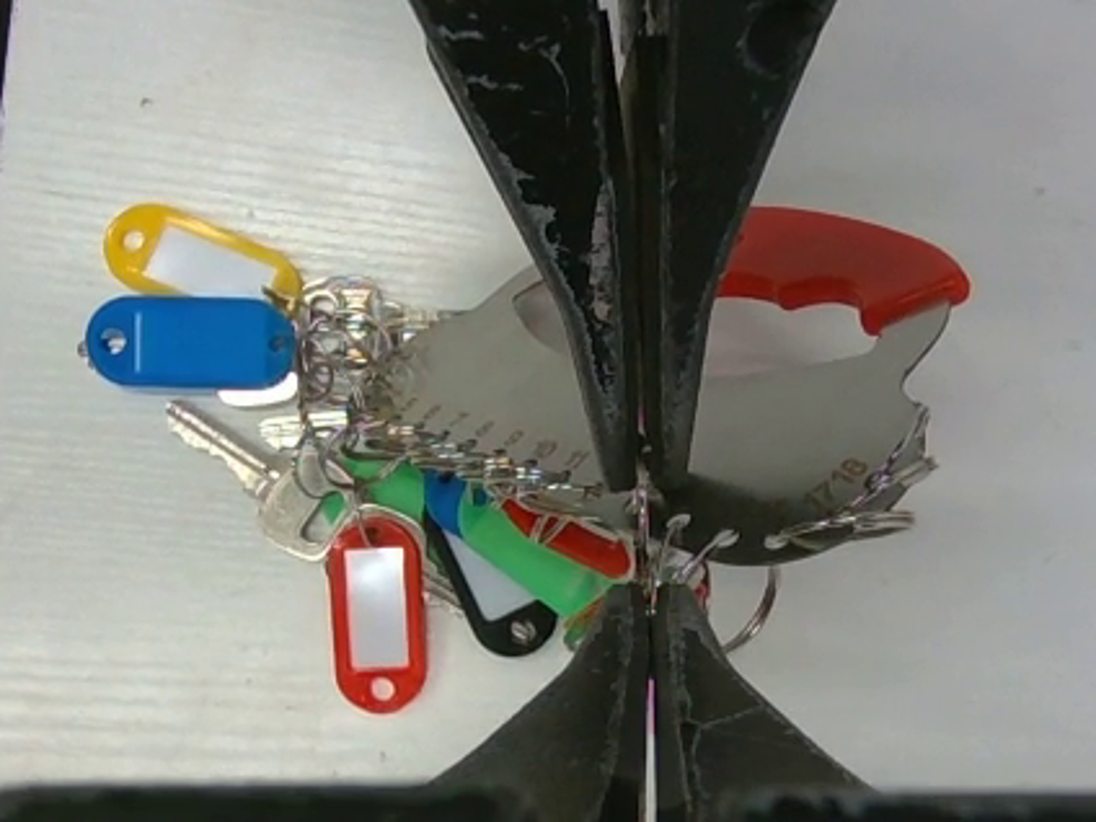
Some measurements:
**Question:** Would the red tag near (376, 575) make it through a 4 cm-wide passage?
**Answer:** yes

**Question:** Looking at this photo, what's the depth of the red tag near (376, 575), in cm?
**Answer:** Looks like 24.7 cm.

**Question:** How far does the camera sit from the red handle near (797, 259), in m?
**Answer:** 0.185 m or so.

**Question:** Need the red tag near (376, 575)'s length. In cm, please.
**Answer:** 4.8 cm.

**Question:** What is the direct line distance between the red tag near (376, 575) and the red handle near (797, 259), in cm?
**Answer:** 13.0 cm or so.

